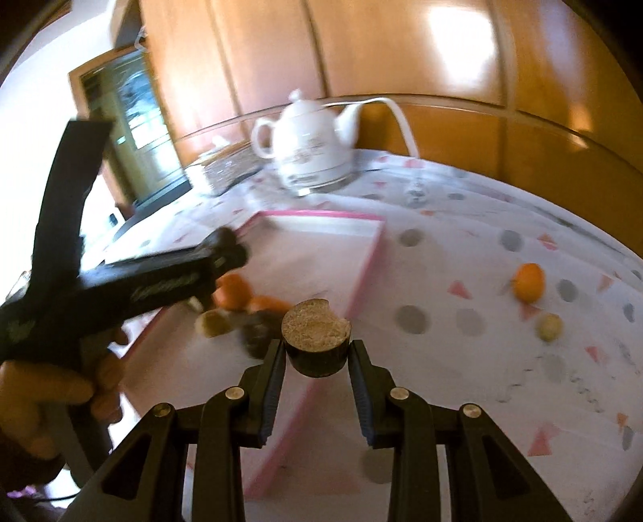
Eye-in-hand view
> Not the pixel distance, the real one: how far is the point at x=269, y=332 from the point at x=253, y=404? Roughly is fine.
12 centimetres.
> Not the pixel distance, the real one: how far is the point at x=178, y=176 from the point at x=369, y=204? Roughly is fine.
438 centimetres.
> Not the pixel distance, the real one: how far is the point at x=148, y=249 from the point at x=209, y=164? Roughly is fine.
25 centimetres.
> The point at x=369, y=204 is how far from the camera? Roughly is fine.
33 centimetres.
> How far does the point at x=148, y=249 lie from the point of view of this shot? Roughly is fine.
44 centimetres.
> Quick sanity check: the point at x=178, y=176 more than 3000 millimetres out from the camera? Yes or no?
Yes.
